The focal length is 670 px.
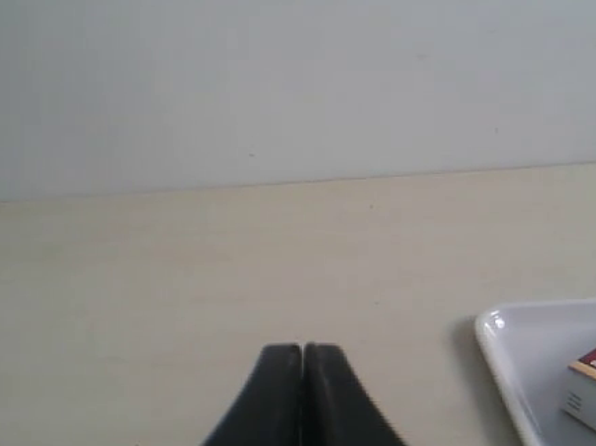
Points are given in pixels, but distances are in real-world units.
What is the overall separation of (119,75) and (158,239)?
0.15 meters

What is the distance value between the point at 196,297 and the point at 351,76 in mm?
256

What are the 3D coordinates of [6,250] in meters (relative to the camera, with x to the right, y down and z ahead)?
(-0.255, 0.024, 0.590)

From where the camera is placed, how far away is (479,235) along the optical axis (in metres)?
0.57

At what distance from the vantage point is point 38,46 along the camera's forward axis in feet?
1.93

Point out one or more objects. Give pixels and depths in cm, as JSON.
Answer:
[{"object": "tray", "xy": [536, 437], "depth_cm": 36.3}]

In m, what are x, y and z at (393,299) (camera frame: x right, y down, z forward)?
(0.071, 0.057, 0.493)

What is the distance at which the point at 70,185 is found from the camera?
665 millimetres

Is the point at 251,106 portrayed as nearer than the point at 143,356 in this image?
No

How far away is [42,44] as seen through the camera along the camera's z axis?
0.59 meters

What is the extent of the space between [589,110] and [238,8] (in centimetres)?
35.3

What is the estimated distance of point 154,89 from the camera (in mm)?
615

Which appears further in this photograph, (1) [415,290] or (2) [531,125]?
(2) [531,125]

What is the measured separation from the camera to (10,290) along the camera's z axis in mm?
533

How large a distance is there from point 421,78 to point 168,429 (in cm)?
39.5

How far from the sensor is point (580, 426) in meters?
0.38

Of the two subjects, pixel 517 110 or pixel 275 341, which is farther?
pixel 517 110

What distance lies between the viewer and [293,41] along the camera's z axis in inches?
23.57
